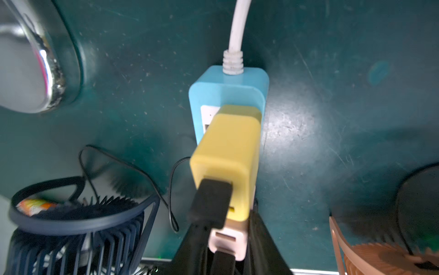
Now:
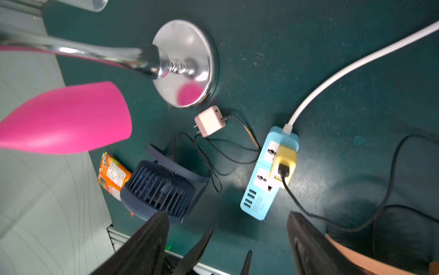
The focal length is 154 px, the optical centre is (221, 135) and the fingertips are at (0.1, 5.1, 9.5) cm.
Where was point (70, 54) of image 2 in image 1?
out of view
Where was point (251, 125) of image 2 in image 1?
[172, 93]
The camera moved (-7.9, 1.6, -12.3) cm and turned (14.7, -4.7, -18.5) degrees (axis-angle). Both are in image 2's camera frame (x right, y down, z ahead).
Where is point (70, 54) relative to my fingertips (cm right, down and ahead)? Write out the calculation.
Match in image 1: out of view, so can't triangulate
Depth by eye ≈ 14.4 cm
Right of the camera ≈ -14.2 cm
Down from the camera ≈ -7.0 cm
Offset = (right, down, depth) − fingertips = (-14.2, -7.0, 14.4) − (0.1, 5.1, 9.5) = (-14.3, -12.1, 4.9) cm
Would closing now pinch that exact spot? no
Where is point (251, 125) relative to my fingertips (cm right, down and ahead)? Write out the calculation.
Match in image 1: (172, 93)
Lens distortion: small
With the camera's turn undone = (172, 93) rotated by (-14.7, 4.7, 18.5) degrees = (196, 123)
Shift in x = 196 − 251 = -55 px
Pixels from centre = 196 − 221 = -25 px
Depth = (focal length × move right − pixels from centre × move ahead) ÷ shift = (154 × (-7.9) − (-25) × (-12.3)) ÷ (-55) = (-1216.6 − 307.5) ÷ (-55) = -1524.1 ÷ (-55) = 27.7 cm
Right of the camera = (x − centre x) × depth ÷ focal length = (251 − 221) × 27.7 ÷ 154 = 5.4 cm
Down from the camera = (y − centre y) × depth ÷ focal length = (125 − 135) × 27.7 ÷ 154 = -1.8 cm
Offset = (right, down, depth) − fingertips = (5.4, -1.8, 27.7) − (0.1, 5.1, 9.5) = (5.3, -6.9, 18.2) cm
Would closing now pinch that exact spot? no
